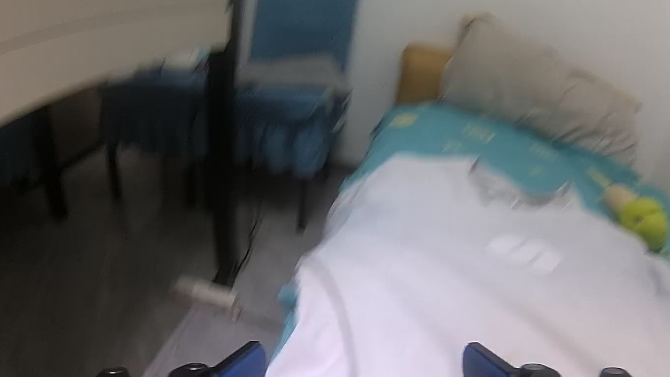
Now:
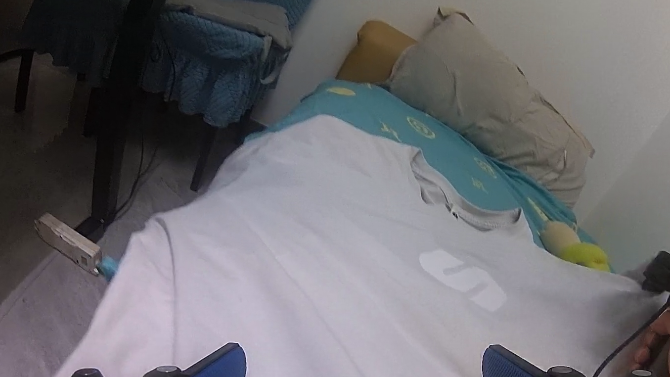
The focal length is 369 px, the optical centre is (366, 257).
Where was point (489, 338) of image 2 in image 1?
[542, 294]
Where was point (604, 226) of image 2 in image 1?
[669, 174]
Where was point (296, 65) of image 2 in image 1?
[357, 100]
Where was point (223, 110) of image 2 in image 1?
[307, 163]
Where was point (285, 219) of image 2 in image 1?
[389, 243]
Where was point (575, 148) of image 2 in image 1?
[620, 109]
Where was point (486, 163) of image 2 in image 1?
[544, 147]
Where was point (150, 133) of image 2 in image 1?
[247, 191]
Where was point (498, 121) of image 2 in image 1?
[544, 106]
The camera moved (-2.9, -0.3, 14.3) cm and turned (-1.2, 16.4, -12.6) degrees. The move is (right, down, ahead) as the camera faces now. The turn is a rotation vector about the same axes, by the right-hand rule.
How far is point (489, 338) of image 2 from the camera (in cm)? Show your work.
In image 1: (542, 294)
Lens distortion: too large to triangulate
Depth ≈ 28.6 cm
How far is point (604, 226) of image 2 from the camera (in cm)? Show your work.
In image 1: (669, 174)
Lens distortion: too large to triangulate
Depth ≈ 124.8 cm
